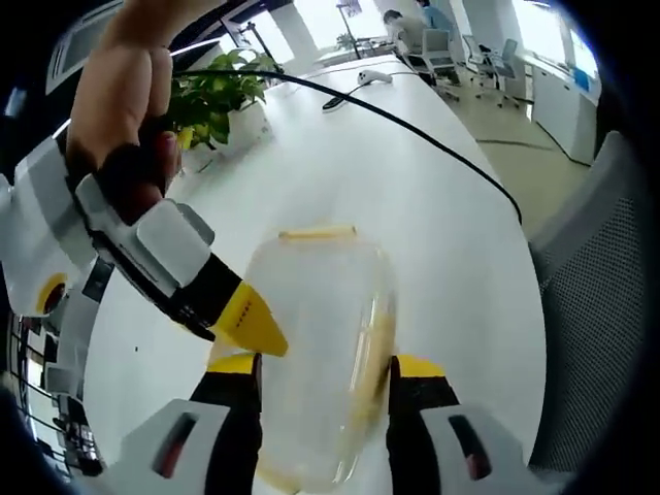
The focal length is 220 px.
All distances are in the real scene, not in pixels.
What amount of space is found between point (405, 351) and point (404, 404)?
0.110 meters

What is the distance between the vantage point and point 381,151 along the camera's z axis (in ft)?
1.035

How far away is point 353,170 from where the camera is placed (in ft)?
1.011

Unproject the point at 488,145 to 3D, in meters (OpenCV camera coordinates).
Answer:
(1.357, -0.920, 1.285)

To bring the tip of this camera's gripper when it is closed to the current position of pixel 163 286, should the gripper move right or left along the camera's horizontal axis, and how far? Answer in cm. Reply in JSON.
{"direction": "left", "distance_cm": 6.1}

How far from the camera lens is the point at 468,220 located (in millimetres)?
201

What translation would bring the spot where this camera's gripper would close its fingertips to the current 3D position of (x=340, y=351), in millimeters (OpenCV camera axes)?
(15, 33, 54)

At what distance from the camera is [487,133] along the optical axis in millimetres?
1379

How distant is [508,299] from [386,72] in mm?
920

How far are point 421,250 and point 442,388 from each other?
0.158 m

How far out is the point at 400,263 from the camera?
0.671 ft

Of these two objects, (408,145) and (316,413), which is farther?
(408,145)

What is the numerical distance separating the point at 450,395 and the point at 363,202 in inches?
9.34

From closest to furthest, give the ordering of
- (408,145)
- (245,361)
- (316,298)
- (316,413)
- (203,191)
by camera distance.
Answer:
(245,361) < (316,413) < (316,298) < (408,145) < (203,191)

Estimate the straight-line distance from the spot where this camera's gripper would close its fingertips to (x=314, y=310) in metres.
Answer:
0.086

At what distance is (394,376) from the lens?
8.5cm

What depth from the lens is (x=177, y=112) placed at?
35.9 centimetres

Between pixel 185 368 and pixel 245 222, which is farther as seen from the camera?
pixel 245 222

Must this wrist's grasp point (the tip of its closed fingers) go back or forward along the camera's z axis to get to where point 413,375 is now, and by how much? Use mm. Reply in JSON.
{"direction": "back", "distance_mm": 45}

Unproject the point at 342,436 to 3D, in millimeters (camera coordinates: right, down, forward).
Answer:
(13, 150, 134)

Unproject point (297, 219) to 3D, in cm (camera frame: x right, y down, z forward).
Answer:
(-3.9, -4.9, 29.0)

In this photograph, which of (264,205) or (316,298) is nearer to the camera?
(316,298)

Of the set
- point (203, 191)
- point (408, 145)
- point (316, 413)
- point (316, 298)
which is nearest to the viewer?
point (316, 413)

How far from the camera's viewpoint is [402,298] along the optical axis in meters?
0.185

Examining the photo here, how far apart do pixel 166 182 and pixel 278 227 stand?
212 mm

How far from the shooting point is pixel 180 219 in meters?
0.067

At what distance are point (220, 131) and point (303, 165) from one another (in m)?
0.275
